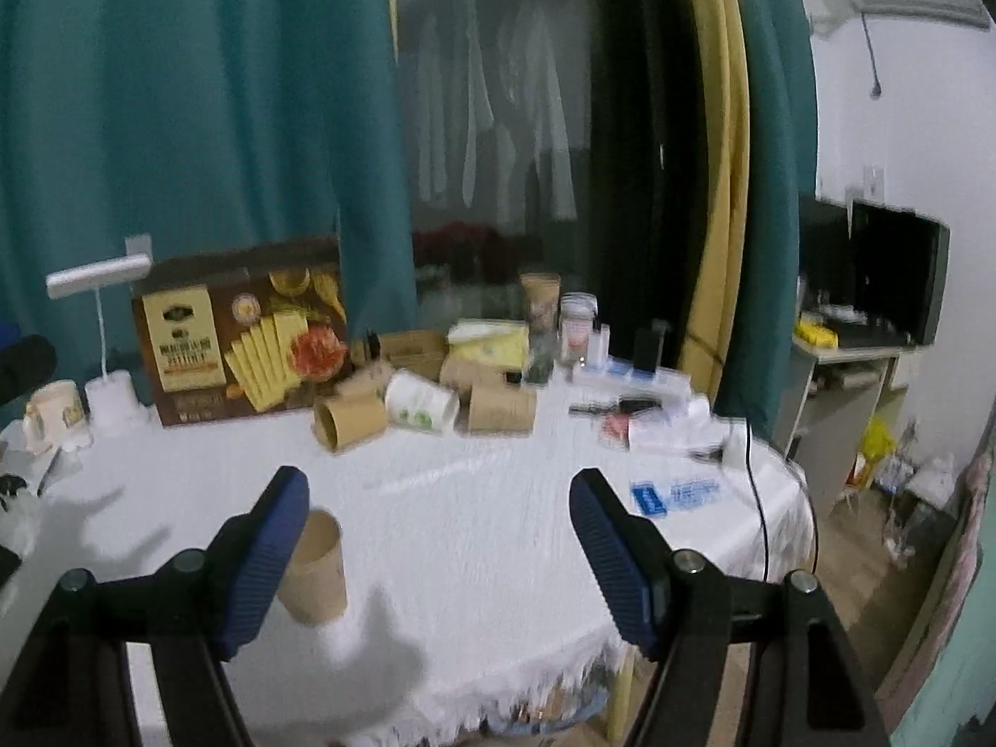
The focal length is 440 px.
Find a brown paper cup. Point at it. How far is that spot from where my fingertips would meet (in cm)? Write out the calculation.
Where the fingertips would meet: at (441, 476), depth ≈ 12.9 cm
Brown paper cup: at (345, 420), depth ≈ 53.0 cm
Ahead = object depth − fingertip depth = 53.0 − 12.9 = 40.1 cm
Right of the fingertips ≈ -11.6 cm
Down from the fingertips ≈ 4.3 cm
Total distance = √(ahead² + right² + down²) = √(40.1² + (-11.6)² + 4.3²) = 42.0 cm
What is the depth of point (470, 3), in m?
1.007
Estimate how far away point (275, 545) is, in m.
0.090
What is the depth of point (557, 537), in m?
0.387
